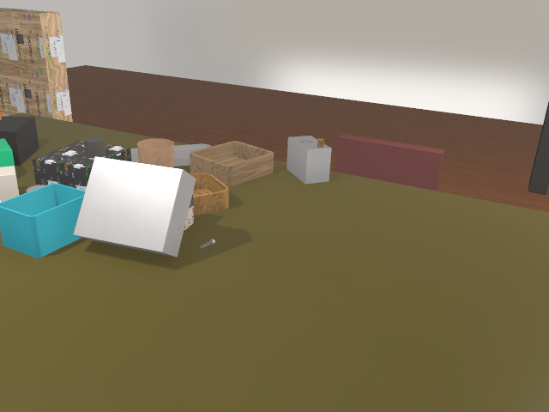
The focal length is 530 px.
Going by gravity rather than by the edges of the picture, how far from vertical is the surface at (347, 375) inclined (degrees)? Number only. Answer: 90
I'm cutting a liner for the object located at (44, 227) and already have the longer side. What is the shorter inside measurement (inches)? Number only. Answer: 2.6
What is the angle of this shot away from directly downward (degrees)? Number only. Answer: 67
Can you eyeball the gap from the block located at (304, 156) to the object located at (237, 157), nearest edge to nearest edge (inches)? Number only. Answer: 1.2
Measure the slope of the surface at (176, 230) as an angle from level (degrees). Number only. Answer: 90
